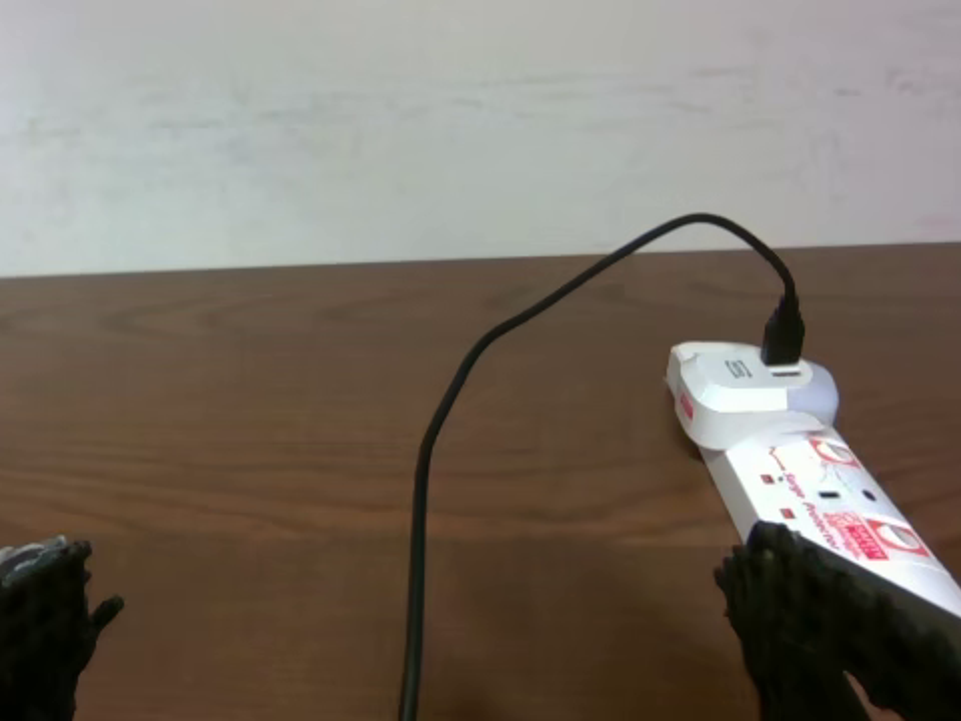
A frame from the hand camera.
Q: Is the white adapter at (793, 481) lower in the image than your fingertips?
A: Nope
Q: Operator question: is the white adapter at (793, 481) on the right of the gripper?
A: Yep
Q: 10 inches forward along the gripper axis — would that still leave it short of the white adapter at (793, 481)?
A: Nope
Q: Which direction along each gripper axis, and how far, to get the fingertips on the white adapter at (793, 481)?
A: Right by 7.1 inches, down by 4.0 inches and forward by 6.8 inches
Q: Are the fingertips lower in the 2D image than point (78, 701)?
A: Nope
